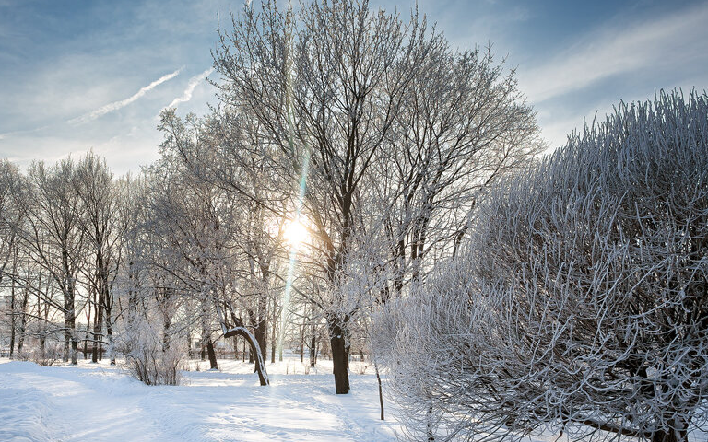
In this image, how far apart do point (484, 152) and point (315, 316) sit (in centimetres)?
798

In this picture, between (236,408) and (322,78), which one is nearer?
(236,408)

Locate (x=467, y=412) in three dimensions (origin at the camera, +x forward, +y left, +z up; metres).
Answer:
(4.54, -1.18, -2.06)

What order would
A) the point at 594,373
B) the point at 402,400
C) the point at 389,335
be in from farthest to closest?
the point at 389,335 > the point at 402,400 > the point at 594,373

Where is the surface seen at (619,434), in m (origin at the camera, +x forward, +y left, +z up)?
(3.71, -2.20, -1.80)

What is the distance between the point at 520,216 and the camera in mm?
4605

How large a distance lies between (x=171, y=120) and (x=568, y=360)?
1661 cm

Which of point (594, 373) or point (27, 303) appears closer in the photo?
point (594, 373)

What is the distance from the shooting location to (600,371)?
3.62 metres

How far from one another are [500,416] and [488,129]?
11395mm

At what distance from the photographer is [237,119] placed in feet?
44.3

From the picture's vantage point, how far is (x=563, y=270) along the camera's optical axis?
4.12m

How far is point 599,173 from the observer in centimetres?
445

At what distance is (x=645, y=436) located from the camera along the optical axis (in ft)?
13.4

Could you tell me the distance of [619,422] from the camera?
4.07 metres

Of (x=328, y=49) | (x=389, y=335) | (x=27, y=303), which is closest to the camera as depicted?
(x=389, y=335)

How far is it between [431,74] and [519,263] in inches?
399

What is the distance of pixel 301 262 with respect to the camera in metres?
13.1

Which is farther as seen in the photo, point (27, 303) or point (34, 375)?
point (27, 303)

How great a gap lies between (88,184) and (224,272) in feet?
53.4

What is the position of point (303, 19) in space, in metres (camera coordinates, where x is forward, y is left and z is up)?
(11.87, 1.54, 5.78)

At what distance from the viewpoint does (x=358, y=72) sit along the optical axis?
12.2 m

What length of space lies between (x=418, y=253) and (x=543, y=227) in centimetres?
847
